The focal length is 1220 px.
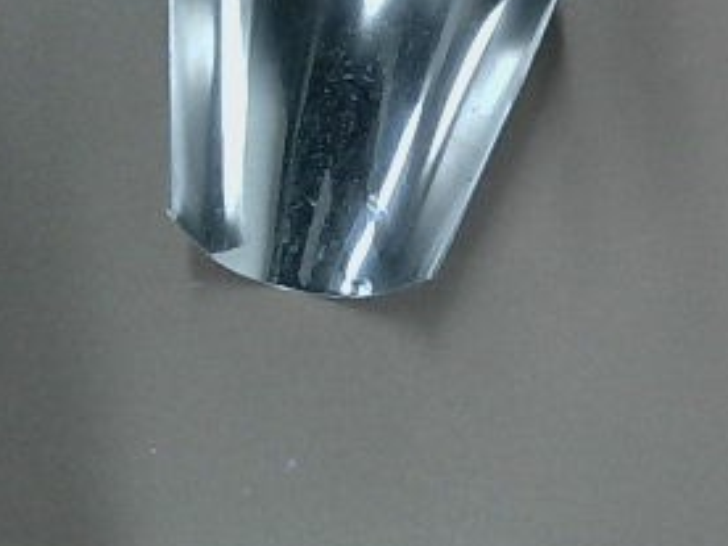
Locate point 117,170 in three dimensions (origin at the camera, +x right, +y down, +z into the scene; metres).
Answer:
(-0.065, -0.027, 0.329)

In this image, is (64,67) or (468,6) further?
(64,67)

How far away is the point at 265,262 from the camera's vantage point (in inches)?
12.50

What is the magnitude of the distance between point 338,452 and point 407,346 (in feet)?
0.111

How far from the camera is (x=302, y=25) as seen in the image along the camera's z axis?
0.303 meters

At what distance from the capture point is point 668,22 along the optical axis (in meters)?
0.334

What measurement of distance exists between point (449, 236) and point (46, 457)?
121 millimetres

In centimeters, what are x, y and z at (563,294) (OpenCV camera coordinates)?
(5.5, 0.6, 33.4)

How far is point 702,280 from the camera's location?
33.6cm

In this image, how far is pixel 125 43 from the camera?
0.328 meters

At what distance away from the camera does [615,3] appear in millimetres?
334

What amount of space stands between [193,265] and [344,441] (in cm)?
6.2

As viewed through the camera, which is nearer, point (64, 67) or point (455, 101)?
point (455, 101)

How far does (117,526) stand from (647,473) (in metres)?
0.144

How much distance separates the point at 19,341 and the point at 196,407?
49 mm

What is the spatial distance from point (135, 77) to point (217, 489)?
0.112 meters

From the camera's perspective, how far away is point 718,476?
337 millimetres

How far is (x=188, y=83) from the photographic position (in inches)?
11.88

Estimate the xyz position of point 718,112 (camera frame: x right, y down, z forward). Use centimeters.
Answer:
(10.0, -4.5, 33.5)

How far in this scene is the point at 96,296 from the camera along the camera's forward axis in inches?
12.95
